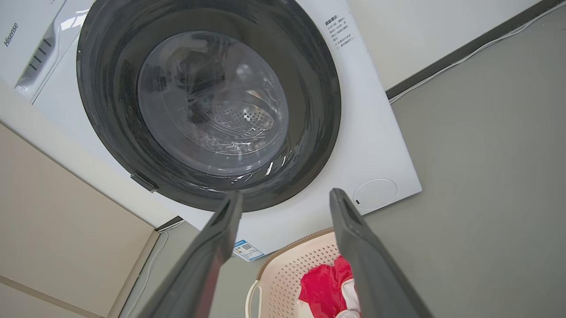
**Please report the distance between the lens and point (465, 210). Measure in centimeters. Roughly is fine. Digits only.**
48

**How far from point (92, 251) is point (317, 184) in centimeters? Roughly is fine. Digits only.**
134

**is point (317, 184) nearer to camera compared to point (132, 277)
(yes/no)**
Yes.

**Compute the depth of point (92, 251) in camera coordinates. Measure in centimeters. Roughly is fine. Digits only.**
118

**dist point (502, 208) to point (132, 277) in centimeters? Roughly is fine. Digits only.**
165

**depth from camera for point (502, 208)
Measure in centimeters. Roughly is fine. Digits only.**
43

**Where along the depth axis is point (212, 47), counting from the camera in centimeters? Roughly is fine. Digits only.**
40

